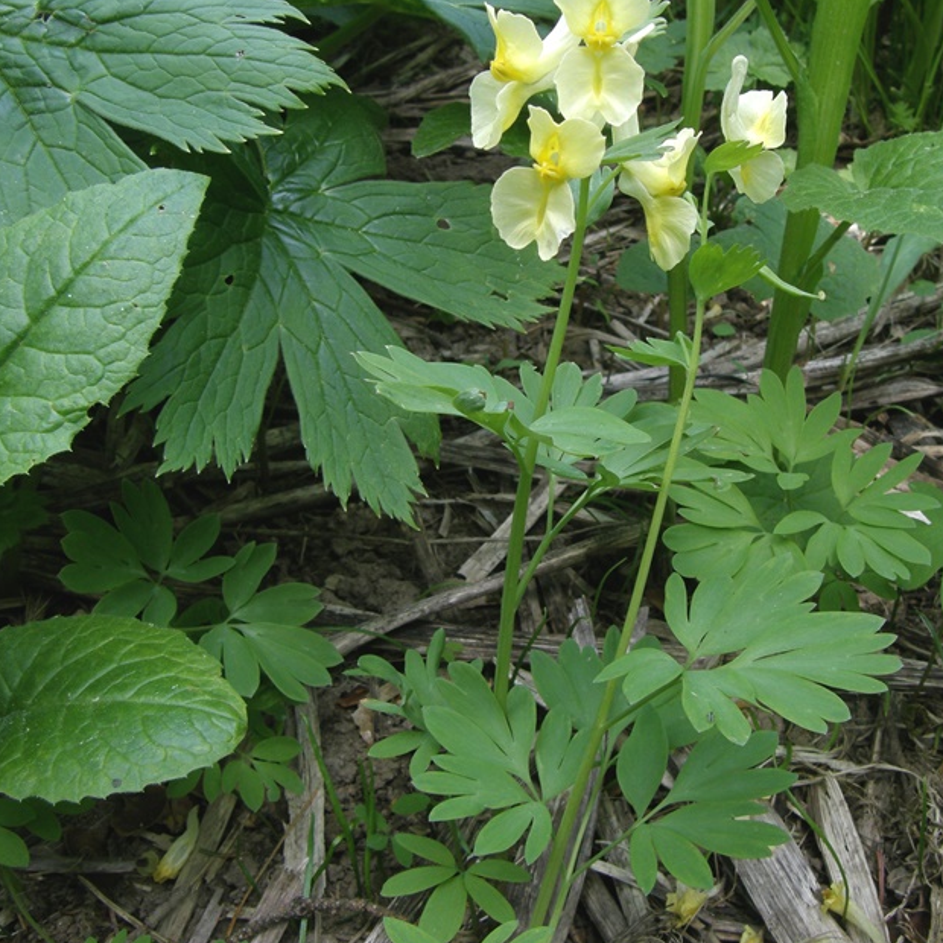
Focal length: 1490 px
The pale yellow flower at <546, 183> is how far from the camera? about 10.6 in
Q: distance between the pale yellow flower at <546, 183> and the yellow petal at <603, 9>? about 1.3 in
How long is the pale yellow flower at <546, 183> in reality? about 1.0 in
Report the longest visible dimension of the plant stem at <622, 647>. about 5.3 in
